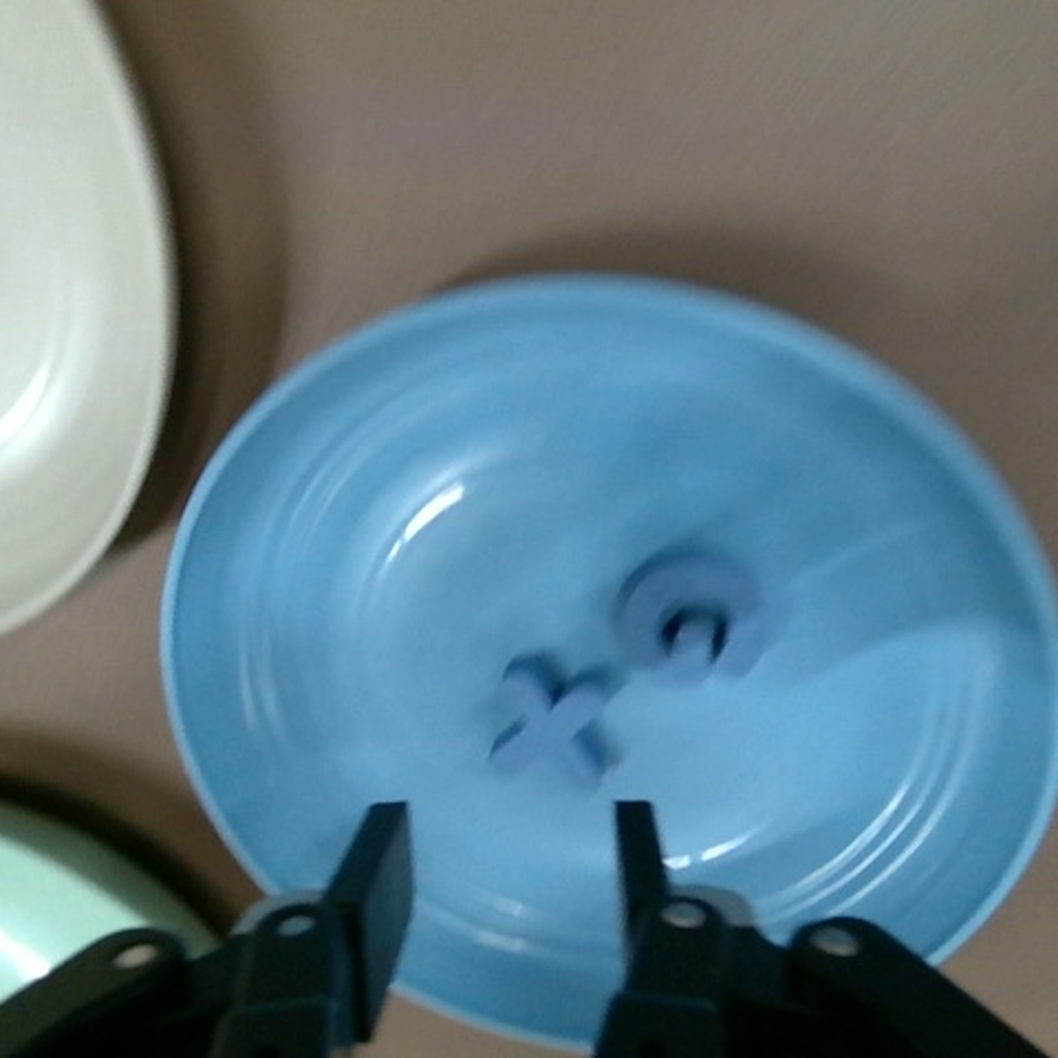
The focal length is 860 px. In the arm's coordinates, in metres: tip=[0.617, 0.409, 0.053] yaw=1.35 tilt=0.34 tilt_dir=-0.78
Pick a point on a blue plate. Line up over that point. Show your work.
Blue plate: pixel (433, 512)
Where the gripper would land: (550, 721)
Error right in the image ≈ -0.027 m
Error up in the image ≈ 0.048 m
Image right, in the arm's axes = (cos(yaw), sin(yaw)) = (cos(1.35), sin(1.35)) = (0.219, 0.976)
Image up, in the arm's axes = (-sin(yaw), cos(yaw)) = (-0.976, 0.219)
Move = error right · image right + error up · image up = -0.027 · (0.219, 0.976) + 0.048 · (-0.976, 0.219) = (-0.053, -0.016) m
Goal = tip + move = (0.617, 0.409) + (-0.053, -0.016) = (0.564, 0.393) m
Length of the move = √((-0.053)² + (-0.016)²) = 0.055 m
Lined up to begin with (within 0.02 m)? 0.055 ≥ 0.02, so no
